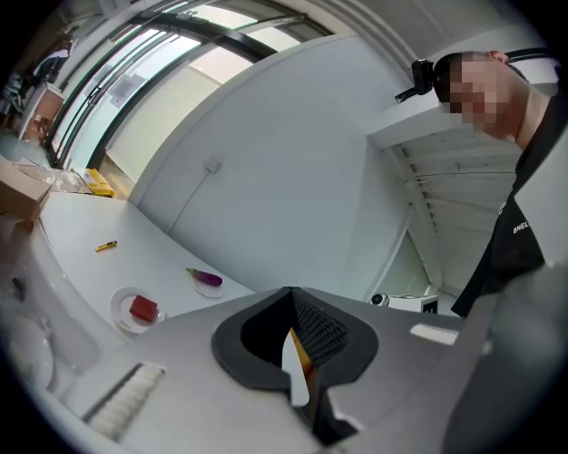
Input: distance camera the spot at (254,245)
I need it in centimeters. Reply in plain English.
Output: The camera is 86.5 cm from the spot at (254,245).
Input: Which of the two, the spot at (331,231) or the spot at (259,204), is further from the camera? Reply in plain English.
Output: I think the spot at (331,231).
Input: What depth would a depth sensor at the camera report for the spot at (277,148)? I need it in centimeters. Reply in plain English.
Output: It's 81.8 cm away.
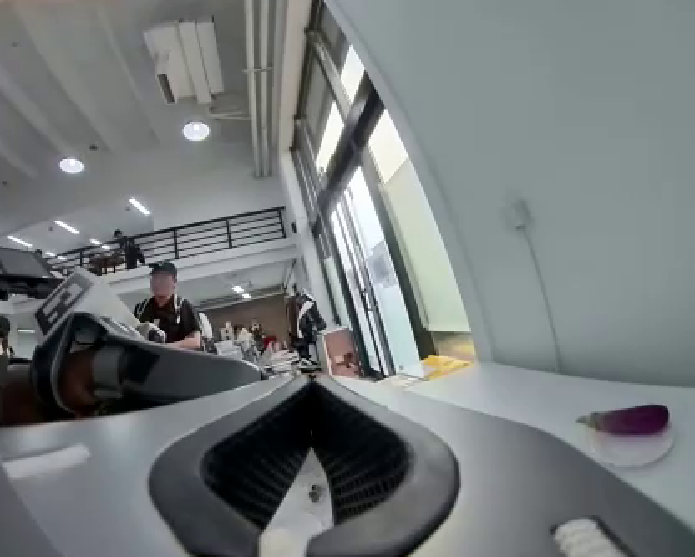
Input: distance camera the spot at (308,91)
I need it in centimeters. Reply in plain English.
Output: The camera is 305.2 cm from the spot at (308,91).
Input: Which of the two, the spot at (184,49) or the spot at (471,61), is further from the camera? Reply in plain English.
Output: I think the spot at (184,49).
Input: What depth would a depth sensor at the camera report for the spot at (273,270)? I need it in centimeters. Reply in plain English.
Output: It's 466.6 cm away.
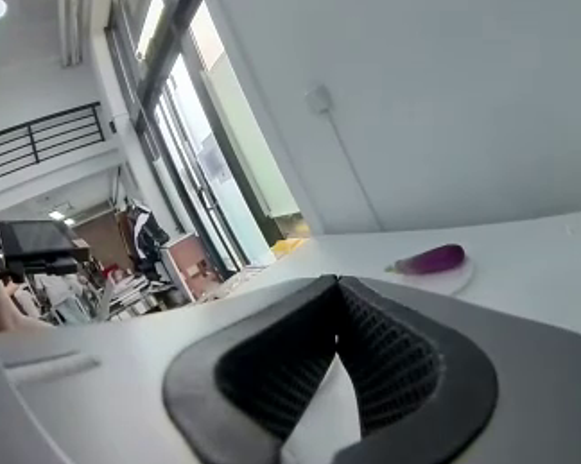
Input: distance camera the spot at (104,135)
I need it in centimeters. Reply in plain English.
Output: The camera is 376.1 cm from the spot at (104,135).
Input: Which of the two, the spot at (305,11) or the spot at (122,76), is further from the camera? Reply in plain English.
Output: I think the spot at (122,76).
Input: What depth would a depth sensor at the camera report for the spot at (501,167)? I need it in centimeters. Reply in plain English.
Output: It's 53.7 cm away.
